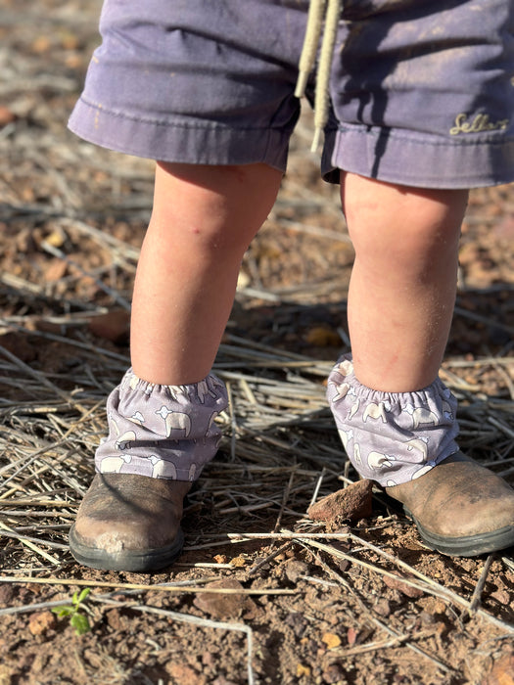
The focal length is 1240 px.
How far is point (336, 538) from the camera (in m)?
0.805
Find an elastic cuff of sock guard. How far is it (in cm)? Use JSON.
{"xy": [162, 428], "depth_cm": 80.1}
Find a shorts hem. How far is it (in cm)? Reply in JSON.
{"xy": [179, 139], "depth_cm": 72.4}
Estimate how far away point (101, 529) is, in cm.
76.7
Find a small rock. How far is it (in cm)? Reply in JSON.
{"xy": [345, 504], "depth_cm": 81.4}
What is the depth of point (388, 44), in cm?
70.4
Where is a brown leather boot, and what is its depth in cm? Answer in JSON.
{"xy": [129, 523], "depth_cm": 77.1}
